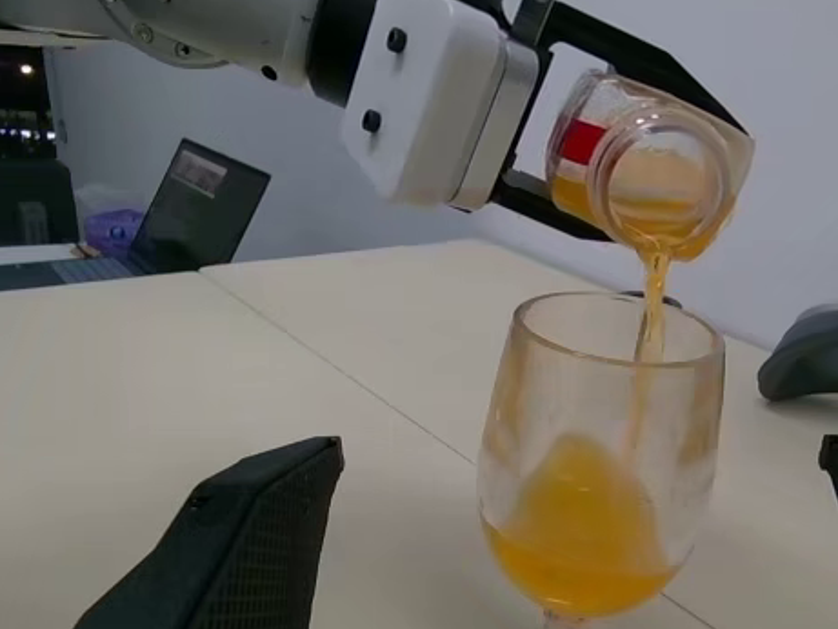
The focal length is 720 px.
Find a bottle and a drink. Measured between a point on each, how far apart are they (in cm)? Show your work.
Bottle: at (631, 149), depth: about 18.3 cm
Drink: at (578, 546), depth: about 20.0 cm
Difference in the image plane: about 10.6 cm
Depth difference = 20.0 - 18.3 = 1.7 cm
Straight-line distance = sqrt(difference in the image plane^2 + depth difference^2) = sqrt(10.6^2 + 1.7^2) = 10.7 cm
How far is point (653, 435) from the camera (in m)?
0.191
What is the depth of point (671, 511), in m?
0.204
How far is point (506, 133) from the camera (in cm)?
19.5
